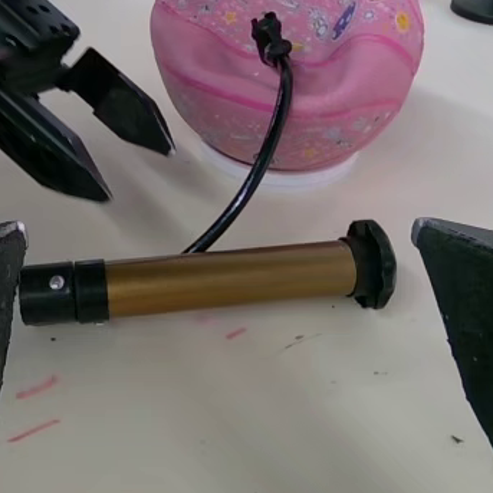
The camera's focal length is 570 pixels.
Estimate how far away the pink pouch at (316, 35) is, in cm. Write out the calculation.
Real span ≈ 15.1 cm
Edge pixels: (166, 86), (417, 2)
Span in the image = √((417 − 166)² + (86 − 2)²) = 265 px
Depth = focal length × real span ÷ span in the image = 570 × 15.1 ÷ 265 = 32.5 cm
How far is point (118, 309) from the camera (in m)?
0.270
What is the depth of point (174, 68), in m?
0.348
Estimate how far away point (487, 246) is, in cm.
8.0
